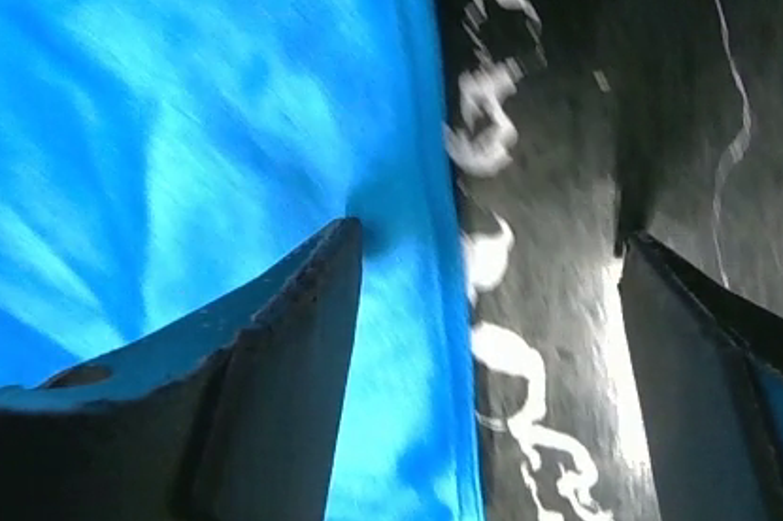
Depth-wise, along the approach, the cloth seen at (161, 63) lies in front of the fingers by 1.8 cm.
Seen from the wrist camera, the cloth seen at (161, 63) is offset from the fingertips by 5.9 cm to the left.
